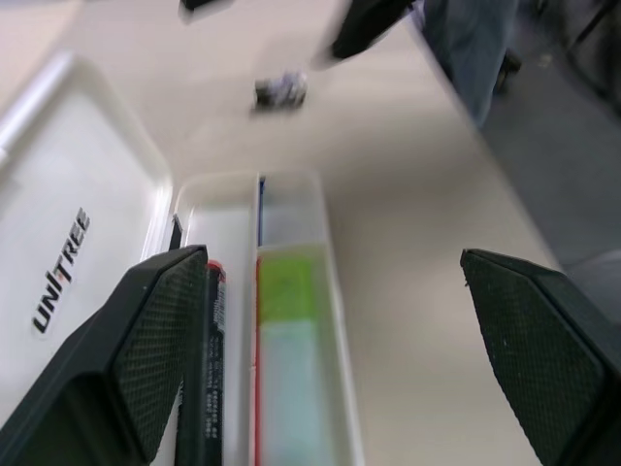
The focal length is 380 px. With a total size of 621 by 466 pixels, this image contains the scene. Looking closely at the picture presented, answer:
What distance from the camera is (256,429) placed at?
15.5cm

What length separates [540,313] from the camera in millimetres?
70

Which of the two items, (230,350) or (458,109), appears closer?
(230,350)

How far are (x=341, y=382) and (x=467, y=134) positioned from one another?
0.202 m

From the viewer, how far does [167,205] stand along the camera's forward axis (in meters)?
0.217

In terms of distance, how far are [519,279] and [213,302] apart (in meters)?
0.137

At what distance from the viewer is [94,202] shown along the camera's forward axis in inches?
6.51

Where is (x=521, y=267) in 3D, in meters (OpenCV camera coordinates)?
(0.045, 0.007, 0.081)

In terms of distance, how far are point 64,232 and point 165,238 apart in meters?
0.061

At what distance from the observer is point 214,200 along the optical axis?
236 mm

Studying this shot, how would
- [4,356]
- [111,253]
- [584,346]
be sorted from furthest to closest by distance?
[111,253] → [4,356] → [584,346]

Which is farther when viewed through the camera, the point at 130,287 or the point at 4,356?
the point at 4,356

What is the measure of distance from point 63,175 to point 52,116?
0.89 inches

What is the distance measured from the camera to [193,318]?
91mm

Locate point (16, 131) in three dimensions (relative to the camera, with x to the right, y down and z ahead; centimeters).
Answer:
(-9.8, -3.4, 12.5)

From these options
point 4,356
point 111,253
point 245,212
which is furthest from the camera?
point 245,212

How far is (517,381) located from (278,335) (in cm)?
11.5

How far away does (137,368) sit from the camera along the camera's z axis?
0.063 metres

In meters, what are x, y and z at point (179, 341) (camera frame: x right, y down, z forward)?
(-0.028, 0.023, 0.081)

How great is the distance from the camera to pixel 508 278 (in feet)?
0.264

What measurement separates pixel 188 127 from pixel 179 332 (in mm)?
259

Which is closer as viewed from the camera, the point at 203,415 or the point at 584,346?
the point at 584,346

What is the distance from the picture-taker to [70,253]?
14.6 cm
